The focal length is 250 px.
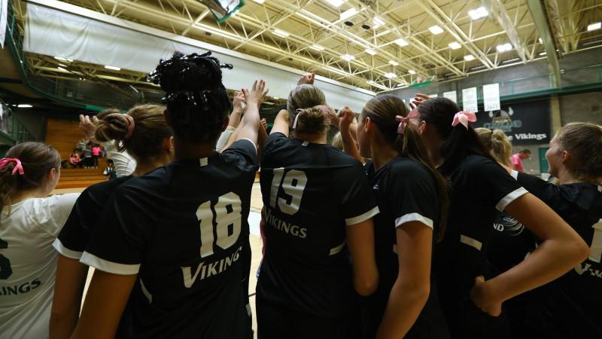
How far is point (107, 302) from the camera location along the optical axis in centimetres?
75

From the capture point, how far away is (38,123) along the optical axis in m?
15.4

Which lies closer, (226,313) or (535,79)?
(226,313)

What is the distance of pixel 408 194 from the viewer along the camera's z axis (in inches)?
41.6

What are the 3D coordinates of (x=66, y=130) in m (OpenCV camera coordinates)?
(-15.17, -2.51, 16.25)

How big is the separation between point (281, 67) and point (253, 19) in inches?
126

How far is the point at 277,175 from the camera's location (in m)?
1.32

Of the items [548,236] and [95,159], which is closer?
[548,236]

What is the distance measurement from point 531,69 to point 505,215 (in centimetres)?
1767

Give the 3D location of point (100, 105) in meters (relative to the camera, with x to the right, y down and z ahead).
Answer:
(-12.40, -3.98, 15.52)

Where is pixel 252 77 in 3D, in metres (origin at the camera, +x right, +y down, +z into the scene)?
(-2.29, -4.36, 11.87)

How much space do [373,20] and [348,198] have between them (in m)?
11.3

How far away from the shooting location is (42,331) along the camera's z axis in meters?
1.38

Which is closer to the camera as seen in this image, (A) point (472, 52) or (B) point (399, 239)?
(B) point (399, 239)

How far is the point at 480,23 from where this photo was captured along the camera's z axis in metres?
11.8

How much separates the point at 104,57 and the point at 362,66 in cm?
1322

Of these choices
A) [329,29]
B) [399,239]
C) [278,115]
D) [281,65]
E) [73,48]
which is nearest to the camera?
[399,239]

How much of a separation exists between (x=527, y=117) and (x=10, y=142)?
78.3ft

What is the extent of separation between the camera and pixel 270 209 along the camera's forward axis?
142 centimetres

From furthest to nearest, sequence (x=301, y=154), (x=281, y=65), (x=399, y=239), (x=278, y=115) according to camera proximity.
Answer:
(x=281, y=65) > (x=278, y=115) > (x=301, y=154) > (x=399, y=239)

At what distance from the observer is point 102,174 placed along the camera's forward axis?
575 inches

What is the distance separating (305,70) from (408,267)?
16323mm

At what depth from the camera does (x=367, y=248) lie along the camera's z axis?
1148mm
